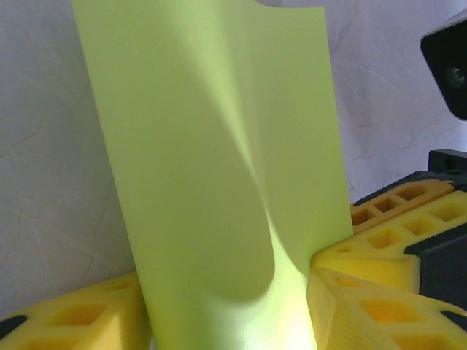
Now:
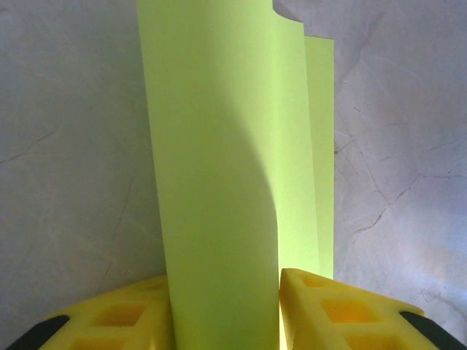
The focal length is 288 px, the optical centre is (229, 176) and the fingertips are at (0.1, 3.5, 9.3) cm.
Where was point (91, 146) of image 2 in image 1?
[73, 147]
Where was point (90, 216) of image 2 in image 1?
[72, 214]
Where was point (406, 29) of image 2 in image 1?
[373, 36]
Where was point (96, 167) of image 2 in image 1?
[78, 167]
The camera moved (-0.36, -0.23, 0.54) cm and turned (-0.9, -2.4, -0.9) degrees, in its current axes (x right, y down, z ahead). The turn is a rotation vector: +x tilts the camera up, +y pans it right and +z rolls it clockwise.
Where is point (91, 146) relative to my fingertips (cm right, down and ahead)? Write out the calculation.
Match in image 1: (73, 147)
Lens distortion: small
Corrected for the turn = (73, 147) rotated by (0.9, 2.4, 0.9) degrees = (89, 141)
Shift in y = 141 − 146 = -5 px, too small to triangulate
Estimated depth ≈ 7.3 cm
Right of the camera = (x − centre x) × depth / focal length = (91 − 229) × 7.3 / 288 = -3.5 cm
Down from the camera = (y − centre y) × depth / focal length = (146 − 176) × 7.3 / 288 = -0.8 cm
From the fingertips = (right, down, depth) − fingertips = (-3.5, -0.8, 7.3) − (0.1, 3.5, 9.3) = (-3.6, -4.3, -2.0) cm
Is that point where the fingertips would close? no
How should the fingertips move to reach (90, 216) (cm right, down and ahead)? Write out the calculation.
Match in image 1: (72, 214)
Lens distortion: small, but the parallax is too slight for a reliable depth
Estimated depth ≈ 7.5 cm
Right of the camera = (x − centre x) × depth / focal length = (90 − 229) × 7.5 / 288 = -3.6 cm
Down from the camera = (y − centre y) × depth / focal length = (216 − 176) × 7.5 / 288 = 1.0 cm
From the fingertips = (right, down, depth) − fingertips = (-3.6, 1.0, 7.5) − (0.1, 3.5, 9.3) = (-3.7, -2.5, -1.8) cm
Is that point where the fingertips would close? no
